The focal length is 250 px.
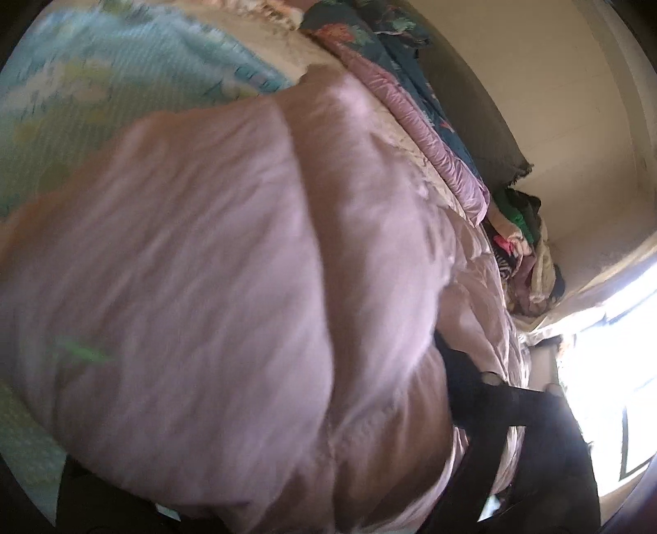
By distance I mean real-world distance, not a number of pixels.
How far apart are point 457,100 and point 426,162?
1.017m

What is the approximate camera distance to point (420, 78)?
3.037 feet

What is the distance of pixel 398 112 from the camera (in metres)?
0.825

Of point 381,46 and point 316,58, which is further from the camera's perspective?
point 381,46

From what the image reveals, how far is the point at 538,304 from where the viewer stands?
1.354 m

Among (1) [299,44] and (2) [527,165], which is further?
(2) [527,165]

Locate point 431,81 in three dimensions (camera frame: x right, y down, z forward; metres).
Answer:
(0.685, -1.188, 1.259)

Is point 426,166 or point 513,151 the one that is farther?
point 513,151

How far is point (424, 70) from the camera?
121.9 centimetres

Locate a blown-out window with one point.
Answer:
(612,369)

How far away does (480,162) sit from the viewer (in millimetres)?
1508

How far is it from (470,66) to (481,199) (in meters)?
1.213

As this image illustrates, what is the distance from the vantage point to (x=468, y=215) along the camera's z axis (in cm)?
102.0

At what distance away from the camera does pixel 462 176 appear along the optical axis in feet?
3.172

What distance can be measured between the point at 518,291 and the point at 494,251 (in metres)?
0.403

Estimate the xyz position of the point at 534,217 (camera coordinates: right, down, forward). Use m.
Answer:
(1.445, -0.309, 1.317)

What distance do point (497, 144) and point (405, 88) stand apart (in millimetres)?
1150

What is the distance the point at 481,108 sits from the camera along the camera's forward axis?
1.311 meters
